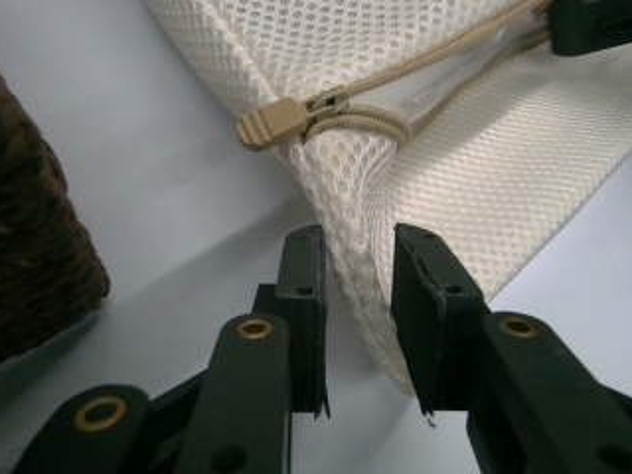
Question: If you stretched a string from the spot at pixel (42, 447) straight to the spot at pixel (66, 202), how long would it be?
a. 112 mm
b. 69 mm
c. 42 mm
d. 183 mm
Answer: c

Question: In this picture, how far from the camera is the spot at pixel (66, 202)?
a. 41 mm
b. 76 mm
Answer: b

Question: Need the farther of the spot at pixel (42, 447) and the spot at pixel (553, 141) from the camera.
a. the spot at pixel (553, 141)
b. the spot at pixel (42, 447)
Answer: a

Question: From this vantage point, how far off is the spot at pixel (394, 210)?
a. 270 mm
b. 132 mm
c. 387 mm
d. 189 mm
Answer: b

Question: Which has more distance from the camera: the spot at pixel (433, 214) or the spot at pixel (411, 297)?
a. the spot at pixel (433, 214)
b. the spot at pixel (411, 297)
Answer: a

